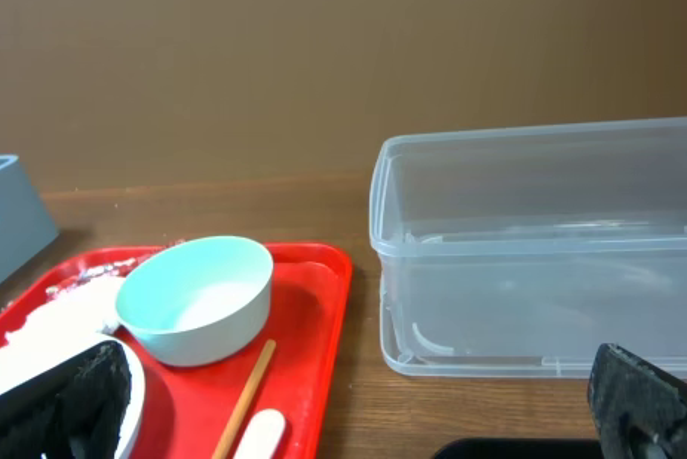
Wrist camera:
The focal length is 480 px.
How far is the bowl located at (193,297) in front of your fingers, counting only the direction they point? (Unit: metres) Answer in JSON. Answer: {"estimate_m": 0.25}
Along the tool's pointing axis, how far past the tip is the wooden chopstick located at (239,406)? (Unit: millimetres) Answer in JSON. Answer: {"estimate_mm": 149}
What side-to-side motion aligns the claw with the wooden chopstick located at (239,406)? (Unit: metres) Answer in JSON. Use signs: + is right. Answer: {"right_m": -0.08}
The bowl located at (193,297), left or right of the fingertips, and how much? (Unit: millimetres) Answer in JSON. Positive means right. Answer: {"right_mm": -140}
